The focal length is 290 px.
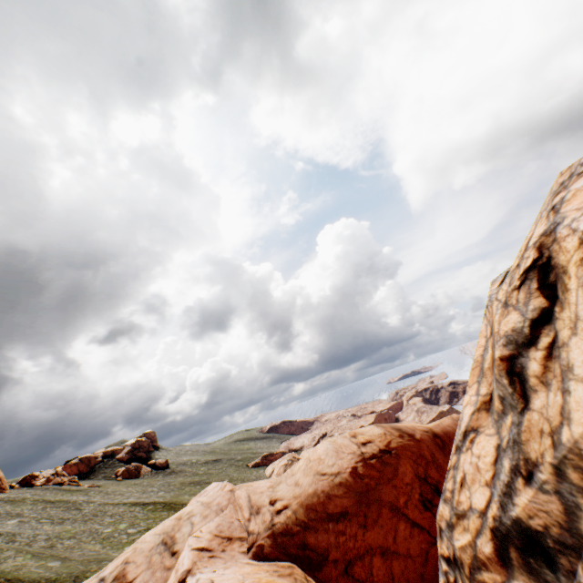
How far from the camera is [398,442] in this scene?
47.0 ft

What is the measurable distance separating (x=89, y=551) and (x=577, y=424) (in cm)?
4970

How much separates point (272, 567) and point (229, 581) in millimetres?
1727

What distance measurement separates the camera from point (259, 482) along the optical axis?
1742 cm

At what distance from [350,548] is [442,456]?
610 centimetres

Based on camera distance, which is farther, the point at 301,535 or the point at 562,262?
the point at 301,535

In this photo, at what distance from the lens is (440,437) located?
608 inches

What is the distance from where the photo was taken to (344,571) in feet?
37.1

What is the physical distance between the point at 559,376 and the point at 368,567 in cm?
1074

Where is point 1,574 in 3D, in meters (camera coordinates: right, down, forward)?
(-20.48, 19.97, 20.58)

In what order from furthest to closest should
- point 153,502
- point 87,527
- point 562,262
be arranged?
1. point 153,502
2. point 87,527
3. point 562,262

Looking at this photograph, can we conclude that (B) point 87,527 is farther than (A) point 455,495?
Yes

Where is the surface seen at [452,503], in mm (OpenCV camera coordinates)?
(4456, 5869, 8078)

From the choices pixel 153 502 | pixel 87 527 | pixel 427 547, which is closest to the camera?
pixel 427 547

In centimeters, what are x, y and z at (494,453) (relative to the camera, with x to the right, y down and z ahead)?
(510, 407, 733)

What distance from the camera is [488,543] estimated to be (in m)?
6.55

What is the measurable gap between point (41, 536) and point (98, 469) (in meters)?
50.1

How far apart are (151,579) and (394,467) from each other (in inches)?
435

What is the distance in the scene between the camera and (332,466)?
46.3 ft

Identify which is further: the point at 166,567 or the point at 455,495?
the point at 166,567

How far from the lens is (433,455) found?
14164 mm

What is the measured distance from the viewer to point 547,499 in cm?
566

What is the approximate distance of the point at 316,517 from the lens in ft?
40.3
